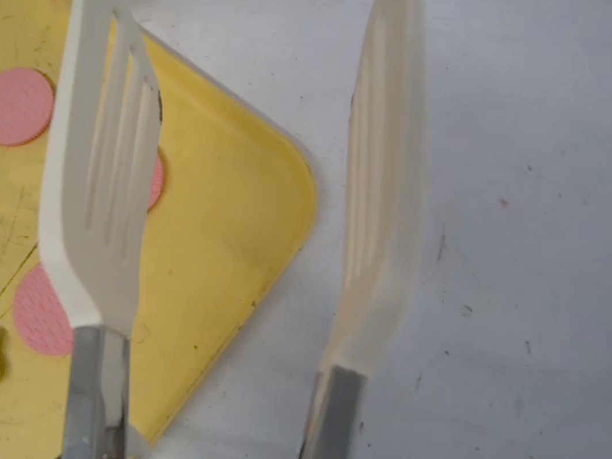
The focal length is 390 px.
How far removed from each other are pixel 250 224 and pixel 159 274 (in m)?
0.05

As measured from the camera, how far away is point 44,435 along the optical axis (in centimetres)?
14.0

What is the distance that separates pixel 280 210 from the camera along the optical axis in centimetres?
18.9

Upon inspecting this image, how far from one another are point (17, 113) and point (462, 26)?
240 mm

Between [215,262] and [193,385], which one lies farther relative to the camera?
[215,262]

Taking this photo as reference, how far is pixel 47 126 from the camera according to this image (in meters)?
0.18

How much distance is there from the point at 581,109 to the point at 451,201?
0.08 m

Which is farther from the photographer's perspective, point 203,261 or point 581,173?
point 581,173

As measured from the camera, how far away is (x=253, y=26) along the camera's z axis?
0.717 ft

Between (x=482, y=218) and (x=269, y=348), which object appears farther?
(x=482, y=218)

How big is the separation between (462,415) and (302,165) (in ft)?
0.40

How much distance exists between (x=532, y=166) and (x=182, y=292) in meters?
0.18

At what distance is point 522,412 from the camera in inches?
7.48

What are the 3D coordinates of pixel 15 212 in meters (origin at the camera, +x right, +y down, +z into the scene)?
(-0.144, -0.009, 0.162)

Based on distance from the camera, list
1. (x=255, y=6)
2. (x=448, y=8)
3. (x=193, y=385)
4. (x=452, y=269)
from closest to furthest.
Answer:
(x=193, y=385), (x=452, y=269), (x=255, y=6), (x=448, y=8)

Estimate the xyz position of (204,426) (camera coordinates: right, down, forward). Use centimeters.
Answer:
(-4.4, 8.0, 15.9)

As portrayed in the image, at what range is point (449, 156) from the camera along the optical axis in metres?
0.22

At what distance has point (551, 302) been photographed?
0.21 metres

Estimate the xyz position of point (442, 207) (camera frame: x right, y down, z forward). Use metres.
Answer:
(0.060, -0.009, 0.210)

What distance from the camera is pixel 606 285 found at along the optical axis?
0.21 meters

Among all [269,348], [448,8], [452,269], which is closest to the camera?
[269,348]

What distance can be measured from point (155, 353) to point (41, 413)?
0.06m

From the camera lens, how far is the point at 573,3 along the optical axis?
25.6cm
